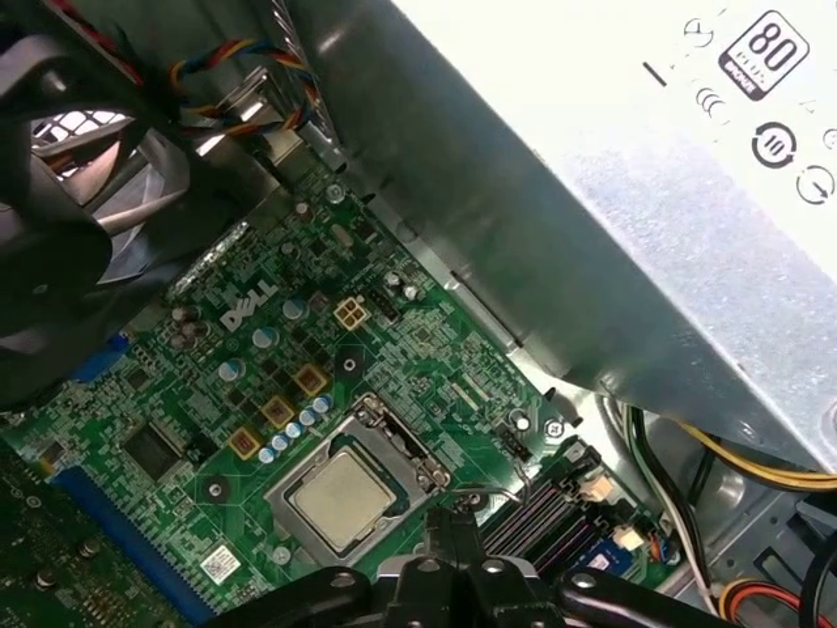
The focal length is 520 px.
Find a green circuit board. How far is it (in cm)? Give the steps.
Position in the image: (306, 275)
Endpoints: (160, 550), (447, 294)
Span in the image = √((447 - 160)² + (550 - 294)²) = 385 px
Actual span ≈ 16.1 cm
Distance from the camera = focal length · actual span / span in the image = 520 · 16.1 / 385 = 21.7 cm
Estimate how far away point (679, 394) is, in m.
0.102
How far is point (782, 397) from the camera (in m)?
0.074
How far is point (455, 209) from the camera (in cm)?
13.9
